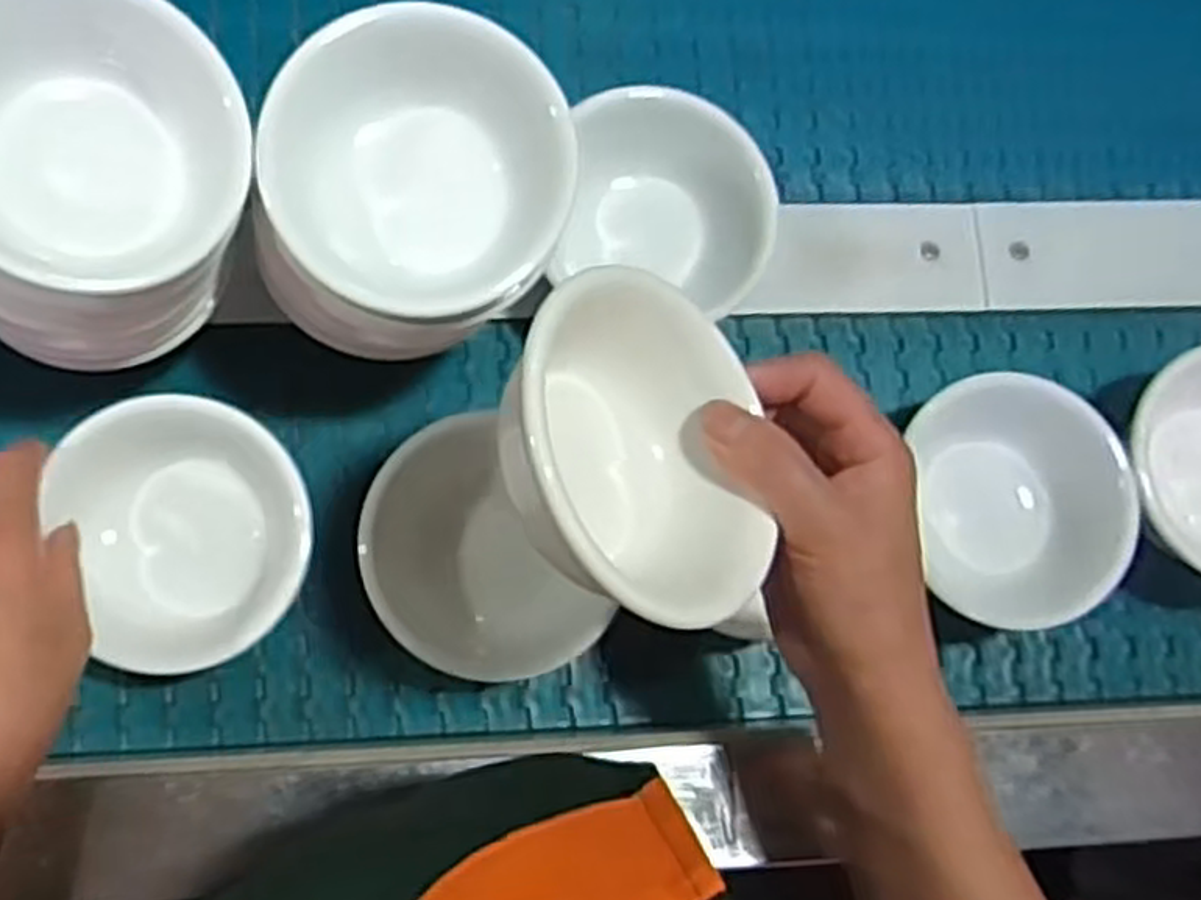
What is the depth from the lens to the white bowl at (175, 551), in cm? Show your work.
Opposite edges: (175, 393), (175, 676)
Actual span parallel to the image plane ≈ 12.1 cm
Apparent span = 676 - 393 = 283 px
Focal length ≈ 1090 px
Distance = focal length * actual span / apparent span = 1090 * 12.1 / 283 = 46.6 cm
